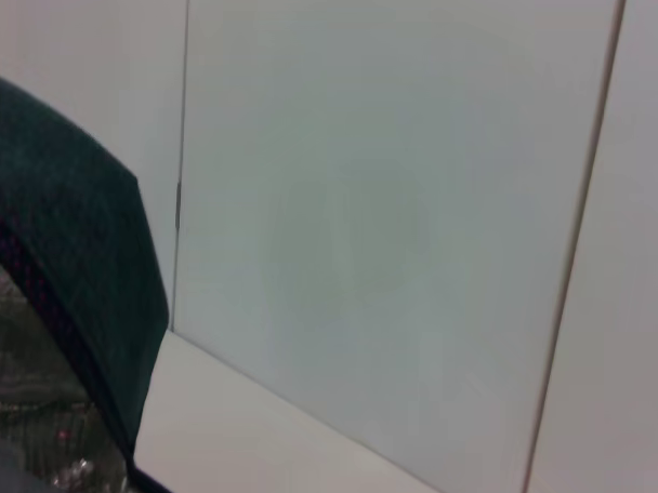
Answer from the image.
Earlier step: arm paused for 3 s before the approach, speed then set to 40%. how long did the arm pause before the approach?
It paused for 3 s.
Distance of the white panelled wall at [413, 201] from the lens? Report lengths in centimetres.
41.8
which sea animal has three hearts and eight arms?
An octopus
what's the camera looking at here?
Mostly plain white panels with thin seams between them, plus a dark green fabric-like item at the left edge and some dark blurry clutter at lower left.
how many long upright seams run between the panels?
Two
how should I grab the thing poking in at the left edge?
Lightly, it looks soft
